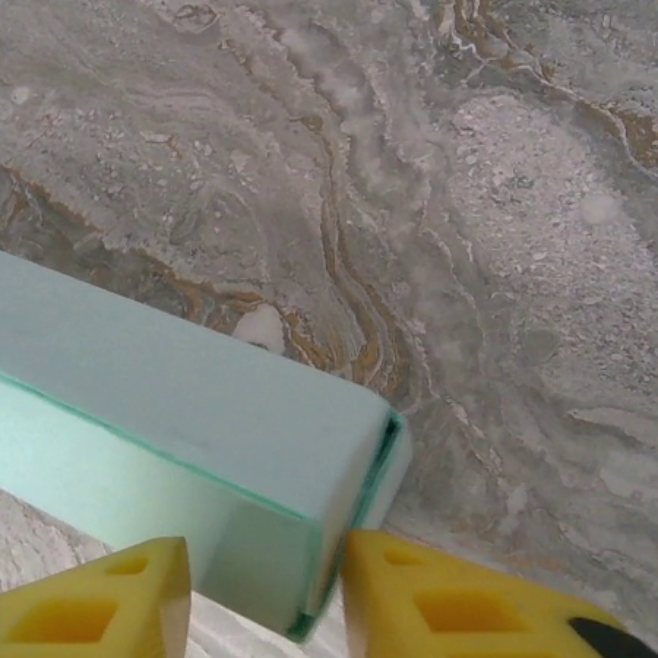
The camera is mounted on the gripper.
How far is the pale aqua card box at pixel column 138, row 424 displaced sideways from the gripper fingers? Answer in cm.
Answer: 2.1 centimeters to the left
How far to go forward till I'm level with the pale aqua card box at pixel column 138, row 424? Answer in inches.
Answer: Approx. 0.4 inches
